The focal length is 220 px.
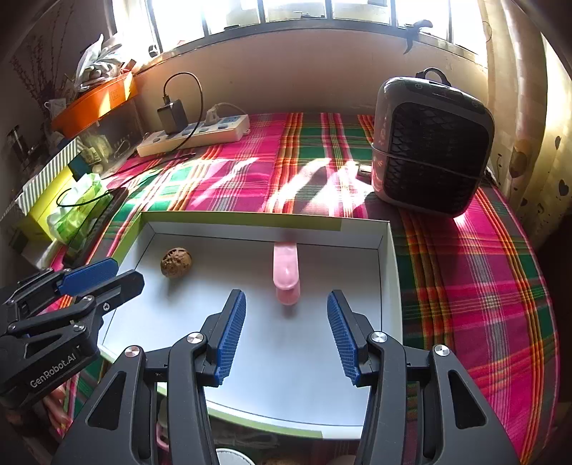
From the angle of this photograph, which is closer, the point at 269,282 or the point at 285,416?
the point at 285,416

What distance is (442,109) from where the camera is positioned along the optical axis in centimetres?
11.6

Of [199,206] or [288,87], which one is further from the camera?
[288,87]

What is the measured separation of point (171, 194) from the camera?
0.271 m

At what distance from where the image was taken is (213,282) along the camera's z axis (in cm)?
17.7

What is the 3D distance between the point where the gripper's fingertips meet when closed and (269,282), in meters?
0.045

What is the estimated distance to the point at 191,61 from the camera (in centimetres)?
36.2

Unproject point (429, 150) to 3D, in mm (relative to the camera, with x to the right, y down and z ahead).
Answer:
(122, -75, 145)

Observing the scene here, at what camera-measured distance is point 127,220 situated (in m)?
0.250

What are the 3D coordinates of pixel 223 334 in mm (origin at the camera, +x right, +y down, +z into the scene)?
(-24, 37, 79)

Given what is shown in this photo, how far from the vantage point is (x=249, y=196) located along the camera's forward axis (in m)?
0.244

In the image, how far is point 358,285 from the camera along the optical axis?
0.162 metres

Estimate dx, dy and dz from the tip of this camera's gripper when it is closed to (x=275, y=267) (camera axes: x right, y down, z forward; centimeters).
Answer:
(-0.7, -1.7, 2.4)

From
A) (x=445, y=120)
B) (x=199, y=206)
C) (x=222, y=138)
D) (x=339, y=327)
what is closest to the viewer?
(x=339, y=327)

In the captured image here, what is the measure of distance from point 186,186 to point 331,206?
19.4 centimetres

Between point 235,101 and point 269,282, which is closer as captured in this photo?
point 269,282

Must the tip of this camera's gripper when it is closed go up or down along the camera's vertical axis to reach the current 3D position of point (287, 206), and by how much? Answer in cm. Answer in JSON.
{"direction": "up", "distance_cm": 7.1}

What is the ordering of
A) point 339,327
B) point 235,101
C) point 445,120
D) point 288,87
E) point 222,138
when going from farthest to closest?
point 235,101 > point 288,87 > point 222,138 > point 445,120 > point 339,327

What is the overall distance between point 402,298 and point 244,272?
0.429 feet

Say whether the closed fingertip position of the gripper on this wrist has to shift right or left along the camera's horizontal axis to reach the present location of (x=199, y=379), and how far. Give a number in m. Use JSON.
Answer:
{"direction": "left", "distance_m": 0.030}

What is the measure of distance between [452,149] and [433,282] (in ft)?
0.376

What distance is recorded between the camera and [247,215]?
0.176m

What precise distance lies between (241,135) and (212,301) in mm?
305

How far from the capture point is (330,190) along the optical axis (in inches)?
9.37

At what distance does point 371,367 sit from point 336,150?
29.7cm

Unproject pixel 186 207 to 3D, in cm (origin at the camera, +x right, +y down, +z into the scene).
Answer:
(-11.8, -3.9, 24.6)

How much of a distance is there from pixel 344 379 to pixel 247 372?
6.5 centimetres
